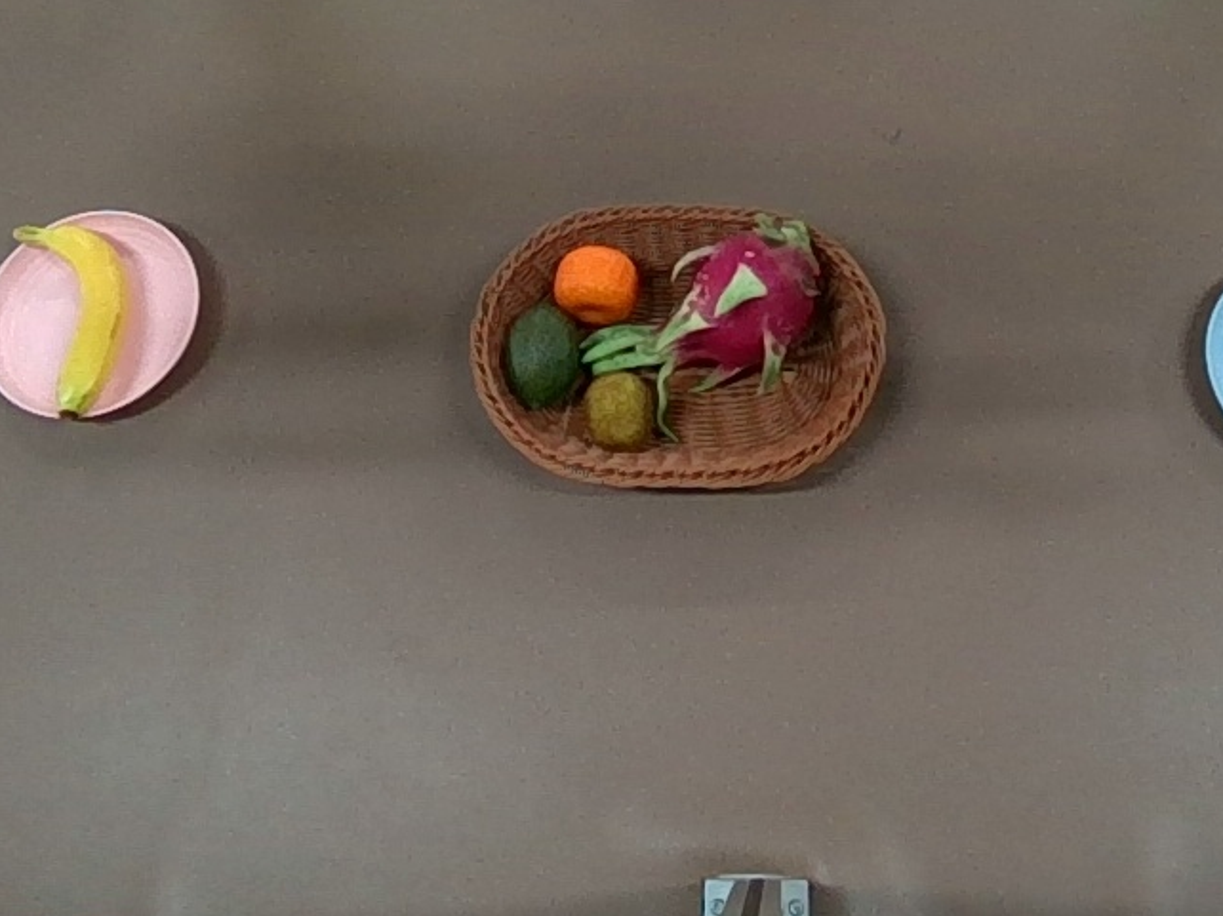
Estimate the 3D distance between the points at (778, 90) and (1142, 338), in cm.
41.1
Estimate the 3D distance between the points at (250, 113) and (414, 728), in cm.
60.2
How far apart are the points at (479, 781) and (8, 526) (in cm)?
46.8
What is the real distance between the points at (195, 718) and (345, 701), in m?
0.12
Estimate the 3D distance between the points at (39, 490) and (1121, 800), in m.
0.94
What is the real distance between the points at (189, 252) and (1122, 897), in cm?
96.5
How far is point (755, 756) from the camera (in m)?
1.00
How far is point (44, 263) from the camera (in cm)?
115.4
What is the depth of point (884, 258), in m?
1.15
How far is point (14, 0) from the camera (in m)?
1.26
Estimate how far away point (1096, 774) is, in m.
0.99
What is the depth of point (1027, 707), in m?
1.01
